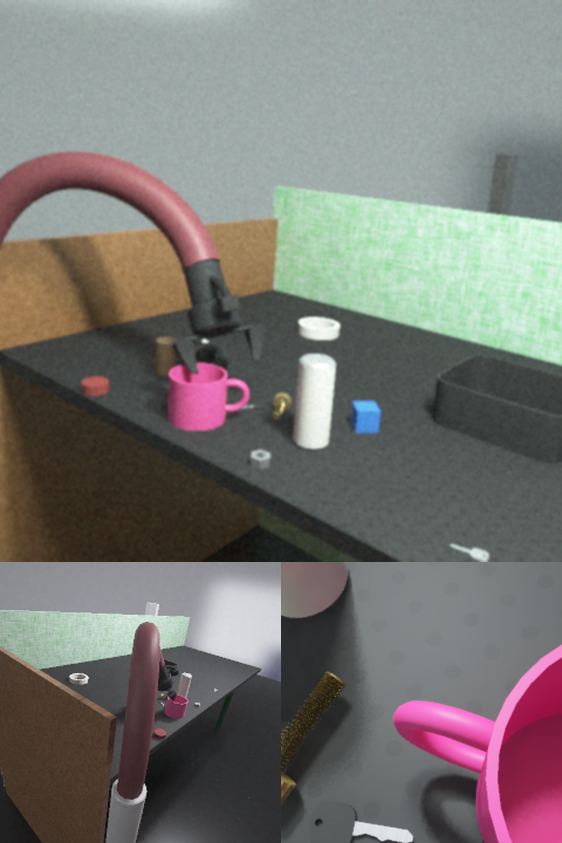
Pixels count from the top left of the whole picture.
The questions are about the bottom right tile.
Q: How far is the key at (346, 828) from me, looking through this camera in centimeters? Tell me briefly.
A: Roughly 16.1 cm.
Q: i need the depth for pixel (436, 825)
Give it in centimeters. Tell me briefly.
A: Maybe 16.0 cm.
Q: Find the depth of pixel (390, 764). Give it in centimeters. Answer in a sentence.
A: Pixel (390, 764) sits about 17.3 cm away.
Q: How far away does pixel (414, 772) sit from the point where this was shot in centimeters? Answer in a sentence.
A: Its depth is about 17.0 cm.
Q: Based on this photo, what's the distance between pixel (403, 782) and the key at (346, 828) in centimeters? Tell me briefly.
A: About 3.5 cm, straight-line.
